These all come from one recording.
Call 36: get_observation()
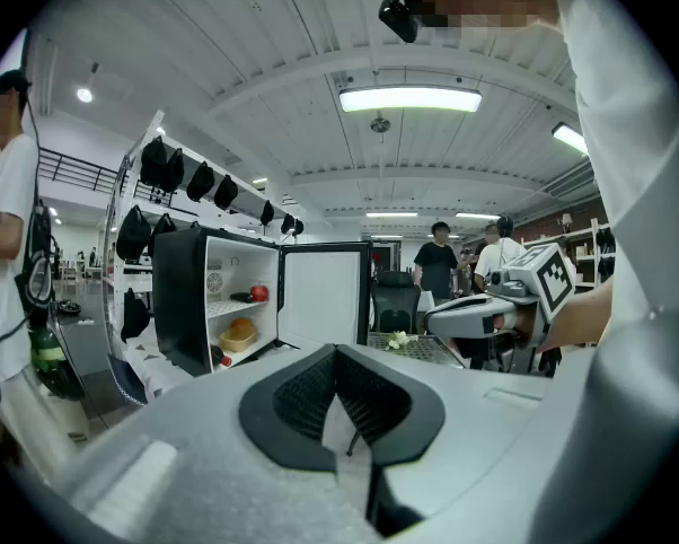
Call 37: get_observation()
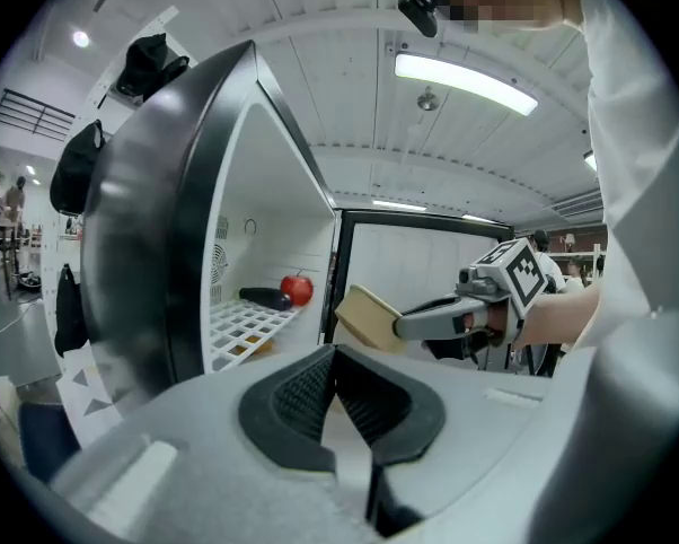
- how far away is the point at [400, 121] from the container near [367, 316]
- 2.55 m.
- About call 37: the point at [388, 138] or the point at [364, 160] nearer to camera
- The point at [388, 138].
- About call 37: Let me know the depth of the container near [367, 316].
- 0.21 m.
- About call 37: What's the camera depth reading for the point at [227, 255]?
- 0.34 m.
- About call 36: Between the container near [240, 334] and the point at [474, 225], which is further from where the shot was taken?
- The point at [474, 225].
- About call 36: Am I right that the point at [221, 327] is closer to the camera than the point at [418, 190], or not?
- Yep.
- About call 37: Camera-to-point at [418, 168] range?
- 2.44 m.
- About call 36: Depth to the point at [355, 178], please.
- 2.77 m.
